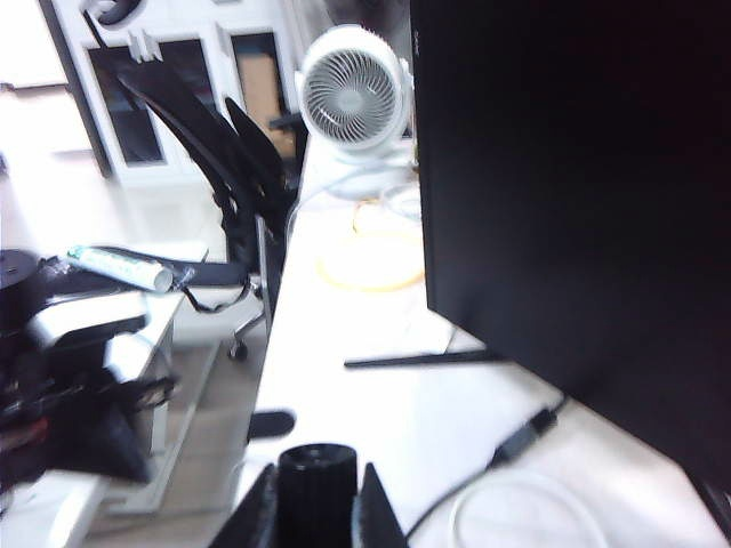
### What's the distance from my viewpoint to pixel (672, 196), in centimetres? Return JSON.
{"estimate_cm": 34.0}

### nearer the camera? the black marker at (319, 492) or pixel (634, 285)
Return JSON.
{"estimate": "black marker at (319, 492)"}

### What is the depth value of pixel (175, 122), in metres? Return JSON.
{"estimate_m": 1.395}

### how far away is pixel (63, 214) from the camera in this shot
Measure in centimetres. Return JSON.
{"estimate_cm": 298.3}

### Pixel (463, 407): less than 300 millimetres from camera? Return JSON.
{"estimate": false}

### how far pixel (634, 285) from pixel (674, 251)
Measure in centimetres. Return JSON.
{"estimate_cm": 4.5}

